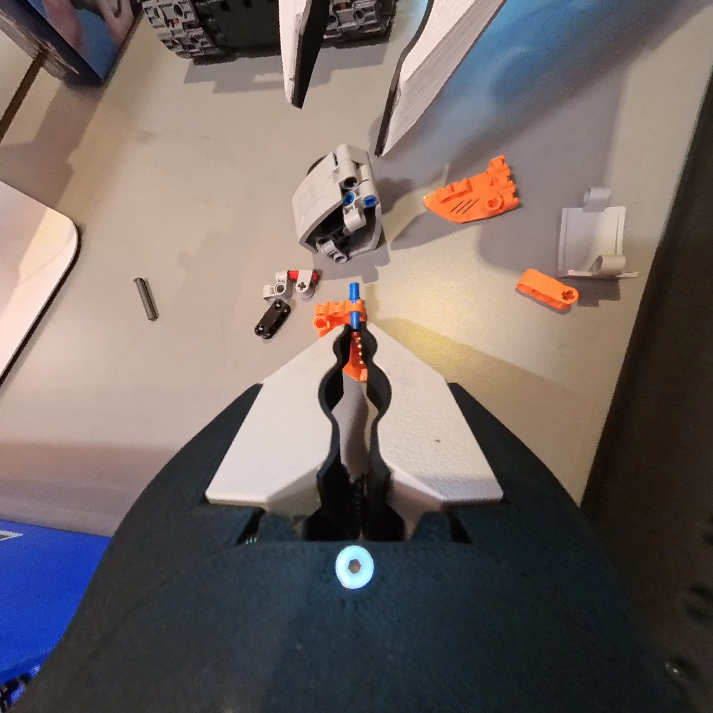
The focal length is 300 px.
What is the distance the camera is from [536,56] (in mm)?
161

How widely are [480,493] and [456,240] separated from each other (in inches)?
5.01

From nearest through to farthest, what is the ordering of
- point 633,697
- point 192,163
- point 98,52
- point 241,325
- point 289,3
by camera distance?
1. point 633,697
2. point 289,3
3. point 241,325
4. point 192,163
5. point 98,52

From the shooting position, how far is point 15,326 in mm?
218

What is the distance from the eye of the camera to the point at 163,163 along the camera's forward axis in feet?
0.71

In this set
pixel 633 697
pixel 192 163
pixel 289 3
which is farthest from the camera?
pixel 192 163

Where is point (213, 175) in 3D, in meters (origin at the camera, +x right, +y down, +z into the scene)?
(-0.096, -0.121, 0.204)

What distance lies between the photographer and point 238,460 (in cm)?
7.1

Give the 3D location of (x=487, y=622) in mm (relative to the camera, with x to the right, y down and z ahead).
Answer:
(19, 38, 43)

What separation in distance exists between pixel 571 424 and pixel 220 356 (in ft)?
0.58

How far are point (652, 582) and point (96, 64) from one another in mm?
457

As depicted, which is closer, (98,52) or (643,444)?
(643,444)

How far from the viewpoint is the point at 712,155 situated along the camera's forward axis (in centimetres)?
12.0

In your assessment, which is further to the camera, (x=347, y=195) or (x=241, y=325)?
(x=241, y=325)

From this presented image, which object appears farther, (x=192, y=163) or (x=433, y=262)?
(x=192, y=163)

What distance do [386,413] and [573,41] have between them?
8.64 inches

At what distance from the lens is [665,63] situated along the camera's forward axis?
0.14 meters

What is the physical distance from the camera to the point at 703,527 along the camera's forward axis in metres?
0.09

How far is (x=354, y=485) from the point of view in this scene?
0.467 feet

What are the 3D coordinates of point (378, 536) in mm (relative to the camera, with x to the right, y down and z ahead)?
(10, 80, 135)

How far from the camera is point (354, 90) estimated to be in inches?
7.39

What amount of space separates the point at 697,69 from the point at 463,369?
0.17 m
